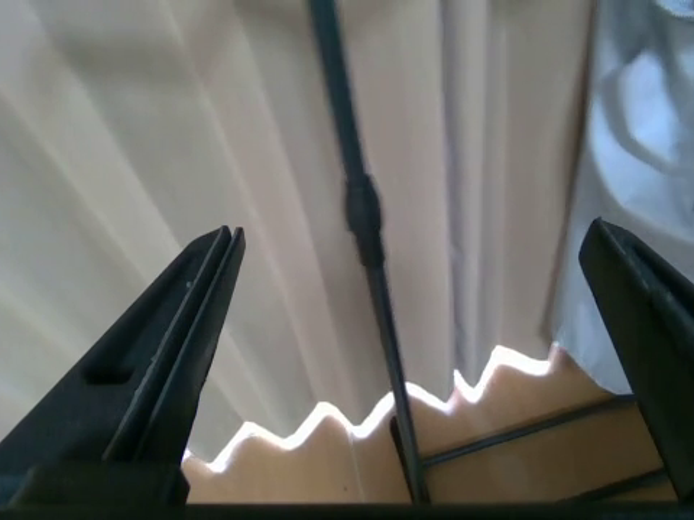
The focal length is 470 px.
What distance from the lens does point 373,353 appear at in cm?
99.3

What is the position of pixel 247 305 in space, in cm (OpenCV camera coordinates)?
(-17.0, 7.8, 82.9)

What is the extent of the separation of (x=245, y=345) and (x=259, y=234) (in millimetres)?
245

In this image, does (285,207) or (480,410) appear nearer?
(285,207)

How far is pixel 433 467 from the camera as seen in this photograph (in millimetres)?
1048

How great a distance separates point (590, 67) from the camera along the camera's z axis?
602 millimetres

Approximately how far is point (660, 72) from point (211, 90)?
501 millimetres

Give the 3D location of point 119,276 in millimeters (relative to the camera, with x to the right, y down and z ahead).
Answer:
(-354, 26, 759)

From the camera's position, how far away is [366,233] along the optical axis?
1.456 ft

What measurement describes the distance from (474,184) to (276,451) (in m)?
0.82

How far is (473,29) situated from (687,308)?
1.636 feet

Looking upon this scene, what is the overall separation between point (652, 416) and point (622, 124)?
1.649ft

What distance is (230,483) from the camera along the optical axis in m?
1.13

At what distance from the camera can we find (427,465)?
1.04 metres

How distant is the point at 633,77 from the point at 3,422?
114.4 cm

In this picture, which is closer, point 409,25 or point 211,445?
point 409,25

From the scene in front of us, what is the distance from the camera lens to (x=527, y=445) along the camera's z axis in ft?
3.40

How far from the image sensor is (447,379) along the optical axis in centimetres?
107.8

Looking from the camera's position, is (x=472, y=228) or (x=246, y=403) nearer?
(x=472, y=228)

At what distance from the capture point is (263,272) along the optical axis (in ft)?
2.65

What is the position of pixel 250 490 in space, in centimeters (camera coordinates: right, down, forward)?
(-22.2, 53.5, 110.6)

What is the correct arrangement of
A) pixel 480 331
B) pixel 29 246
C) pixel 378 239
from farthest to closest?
pixel 480 331, pixel 29 246, pixel 378 239

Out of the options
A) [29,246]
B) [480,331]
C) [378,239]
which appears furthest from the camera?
[480,331]
